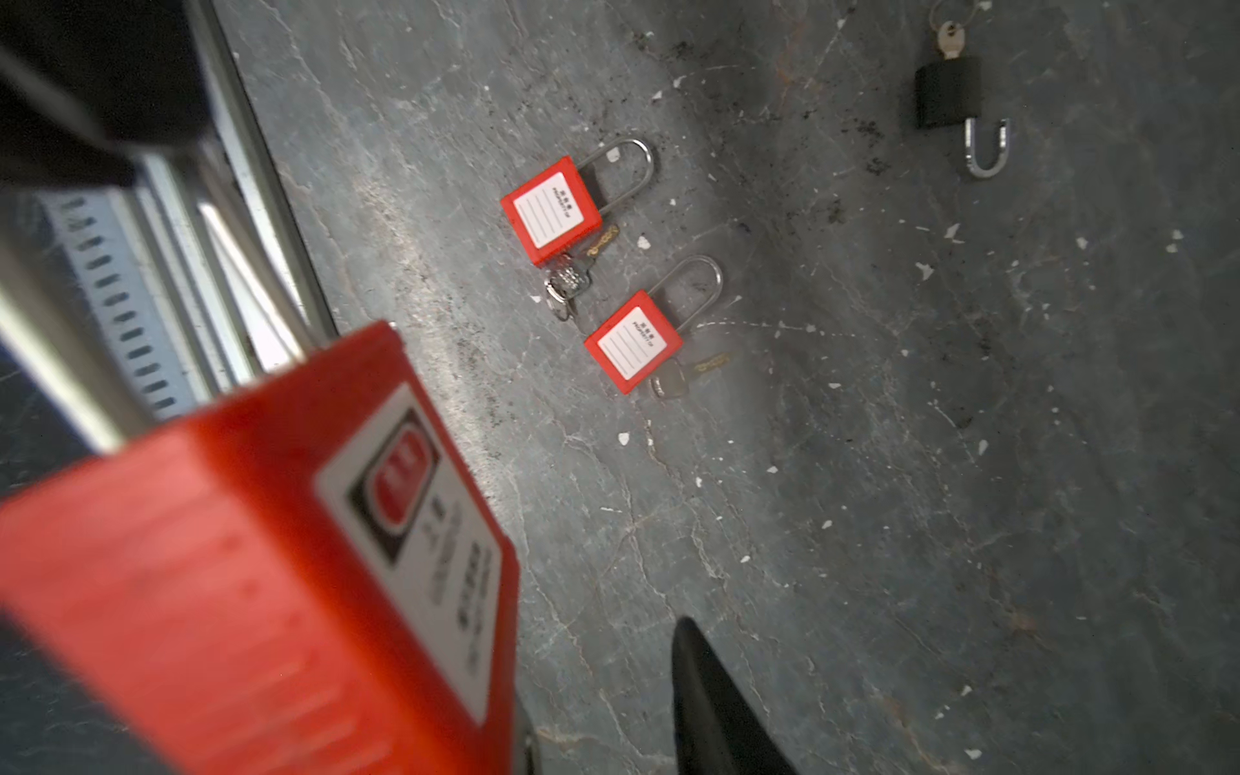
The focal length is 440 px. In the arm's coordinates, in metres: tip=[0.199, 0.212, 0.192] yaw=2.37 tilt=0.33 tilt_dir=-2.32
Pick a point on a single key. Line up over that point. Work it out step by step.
Single key: at (670, 386)
Going straight down, the gripper lands at: (590, 431)
Offset right in the image ≈ 0.049 m
Offset up in the image ≈ 0.027 m
Image right, in the arm's axes = (cos(yaw), sin(yaw)) = (cos(2.37), sin(2.37)) = (-0.717, 0.697)
Image up, in the arm's axes = (-sin(yaw), cos(yaw)) = (-0.697, -0.717)
Move = offset right · image right + offset up · image up = 0.049 · (-0.717, 0.697) + 0.027 · (-0.697, -0.717) = (-0.054, 0.015) m
Goal = tip + move = (0.199, 0.212) + (-0.054, 0.015) = (0.145, 0.227) m
Distance to move = √((-0.054)² + 0.015²) = 0.056 m
Lined up before the move (within 0.02 m)? 0.056 ≥ 0.02, so no
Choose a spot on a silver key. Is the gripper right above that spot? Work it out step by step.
Silver key: at (950, 37)
Going straight down, the gripper lands at: (590, 431)
Offset right in the image ≈ 0.195 m
Offset up in the image ≈ 0.207 m
Image right, in the arm's axes = (cos(yaw), sin(yaw)) = (cos(2.37), sin(2.37)) = (-0.717, 0.697)
Image up, in the arm's axes = (-sin(yaw), cos(yaw)) = (-0.697, -0.717)
Move = offset right · image right + offset up · image up = 0.195 · (-0.717, 0.697) + 0.207 · (-0.697, -0.717) = (-0.284, -0.013) m
Goal = tip + move = (0.199, 0.212) + (-0.284, -0.013) = (-0.085, 0.199) m
Distance to move = √((-0.284)² + (-0.013)²) = 0.284 m
Lined up (within 0.02 m)? 0.284 ≥ 0.02, so no
